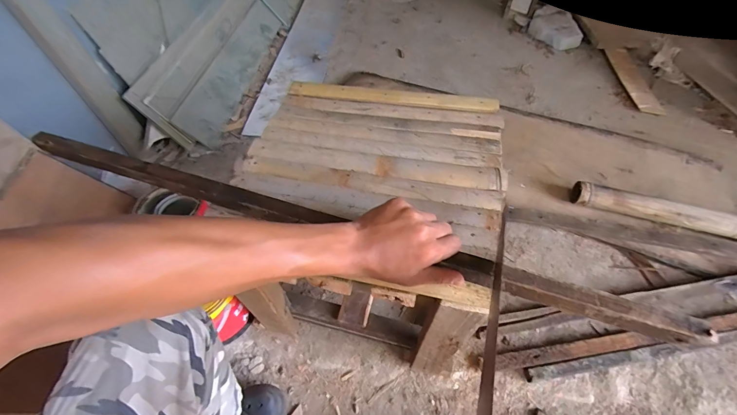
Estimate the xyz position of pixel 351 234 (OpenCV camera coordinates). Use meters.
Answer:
(-0.017, 0.027, 0.334)

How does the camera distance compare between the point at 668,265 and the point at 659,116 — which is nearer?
the point at 668,265

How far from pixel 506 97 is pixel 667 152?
0.52 m

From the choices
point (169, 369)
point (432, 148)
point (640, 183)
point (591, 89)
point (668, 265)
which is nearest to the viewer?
point (169, 369)

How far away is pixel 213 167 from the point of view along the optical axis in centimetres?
98.2

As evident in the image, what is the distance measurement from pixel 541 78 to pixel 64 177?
152.6 cm

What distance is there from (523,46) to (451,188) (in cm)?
133.6

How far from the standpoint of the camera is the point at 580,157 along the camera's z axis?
1018 millimetres

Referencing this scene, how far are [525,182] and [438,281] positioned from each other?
27.17 inches

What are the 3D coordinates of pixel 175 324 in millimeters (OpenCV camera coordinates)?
(-193, 116, 329)

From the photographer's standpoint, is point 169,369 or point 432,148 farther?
point 432,148

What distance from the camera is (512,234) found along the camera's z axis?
872 mm

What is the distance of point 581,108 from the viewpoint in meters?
1.19

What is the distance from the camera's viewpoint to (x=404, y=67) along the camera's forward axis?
4.530 ft

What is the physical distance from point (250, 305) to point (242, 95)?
92.8 cm

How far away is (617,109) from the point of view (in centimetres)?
117.5

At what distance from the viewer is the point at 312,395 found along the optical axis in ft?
2.27

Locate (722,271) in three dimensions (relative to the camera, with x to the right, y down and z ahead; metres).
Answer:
(0.844, 0.151, 0.786)

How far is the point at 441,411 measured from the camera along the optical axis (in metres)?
0.67

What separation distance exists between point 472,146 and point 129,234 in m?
0.45

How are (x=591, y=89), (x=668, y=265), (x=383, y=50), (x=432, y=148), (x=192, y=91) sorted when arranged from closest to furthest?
(x=432, y=148) → (x=668, y=265) → (x=192, y=91) → (x=591, y=89) → (x=383, y=50)

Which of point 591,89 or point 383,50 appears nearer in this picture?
point 591,89

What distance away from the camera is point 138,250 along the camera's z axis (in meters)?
0.20
